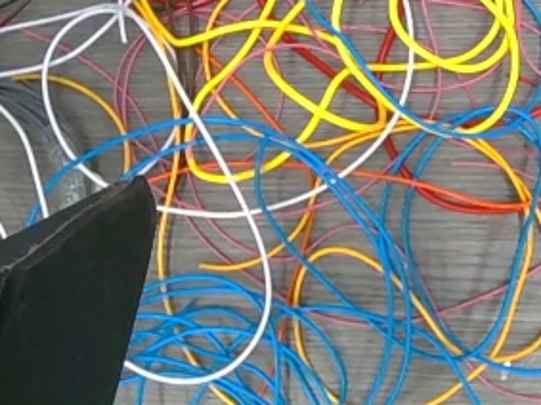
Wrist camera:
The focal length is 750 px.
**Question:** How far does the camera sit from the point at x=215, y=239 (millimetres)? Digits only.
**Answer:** 308

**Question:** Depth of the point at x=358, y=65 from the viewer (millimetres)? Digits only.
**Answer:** 281

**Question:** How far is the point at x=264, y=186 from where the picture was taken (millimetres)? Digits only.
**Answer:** 305

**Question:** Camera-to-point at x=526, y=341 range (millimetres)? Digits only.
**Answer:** 281

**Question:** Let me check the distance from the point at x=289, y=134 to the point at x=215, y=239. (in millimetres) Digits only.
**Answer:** 51

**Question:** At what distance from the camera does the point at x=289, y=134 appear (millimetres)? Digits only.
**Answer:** 303

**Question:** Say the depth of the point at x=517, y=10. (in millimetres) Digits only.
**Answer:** 283

